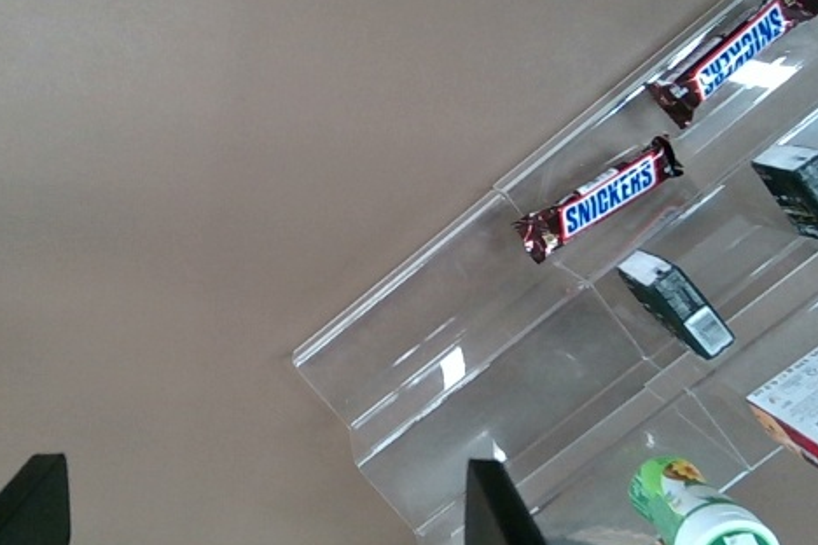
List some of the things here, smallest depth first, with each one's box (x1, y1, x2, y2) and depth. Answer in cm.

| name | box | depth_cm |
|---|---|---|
| small black box | [617, 250, 734, 360] | 46.4 |
| chocolate candy bar | [514, 136, 682, 262] | 52.8 |

